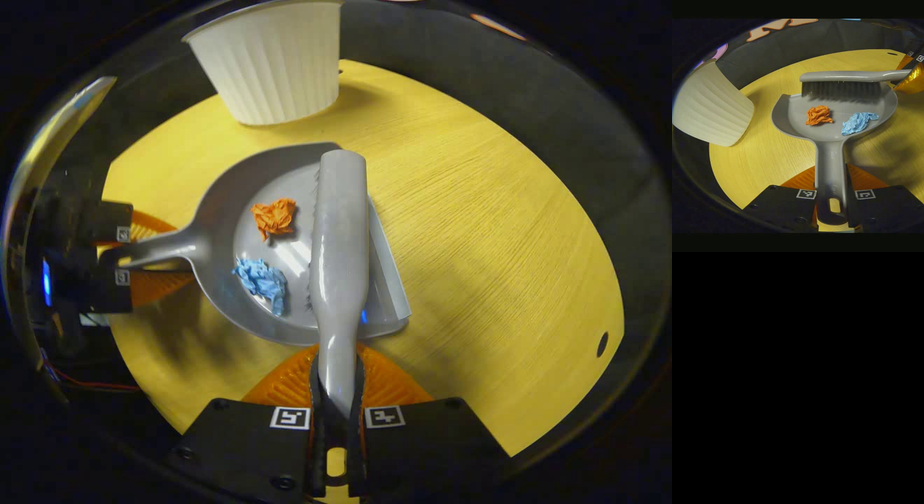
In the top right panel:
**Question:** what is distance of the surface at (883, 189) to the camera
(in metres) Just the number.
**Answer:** 0.052

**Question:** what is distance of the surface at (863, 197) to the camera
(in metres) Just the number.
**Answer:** 0.052

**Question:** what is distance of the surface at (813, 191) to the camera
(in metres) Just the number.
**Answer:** 0.074

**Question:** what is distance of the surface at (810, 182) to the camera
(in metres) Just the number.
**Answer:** 0.095

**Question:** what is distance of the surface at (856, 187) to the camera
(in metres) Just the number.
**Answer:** 0.072

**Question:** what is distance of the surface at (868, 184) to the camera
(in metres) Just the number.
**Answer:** 0.072

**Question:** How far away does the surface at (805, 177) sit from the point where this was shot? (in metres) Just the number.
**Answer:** 0.105

